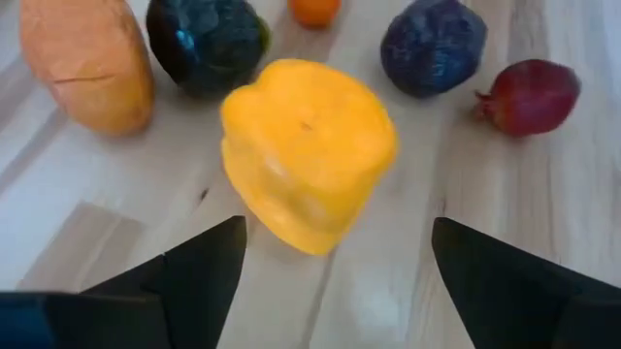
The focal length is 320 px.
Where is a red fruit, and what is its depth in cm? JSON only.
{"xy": [529, 95], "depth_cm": 17.7}
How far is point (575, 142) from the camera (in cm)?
22.0
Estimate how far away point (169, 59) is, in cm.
16.1
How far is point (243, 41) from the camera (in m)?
0.165
